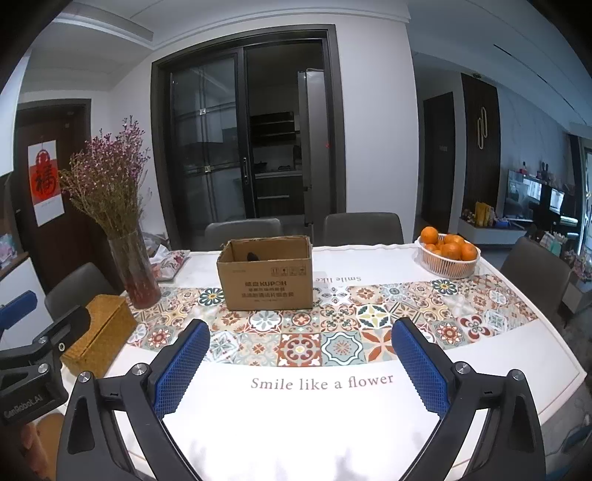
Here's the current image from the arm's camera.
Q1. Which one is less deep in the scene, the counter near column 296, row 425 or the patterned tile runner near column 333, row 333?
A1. the counter

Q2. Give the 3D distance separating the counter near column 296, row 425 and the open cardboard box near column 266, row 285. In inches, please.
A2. 13.1 inches

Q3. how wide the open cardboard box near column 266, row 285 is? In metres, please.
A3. 0.233 metres

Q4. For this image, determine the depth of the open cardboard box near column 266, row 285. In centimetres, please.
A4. 54.9 centimetres

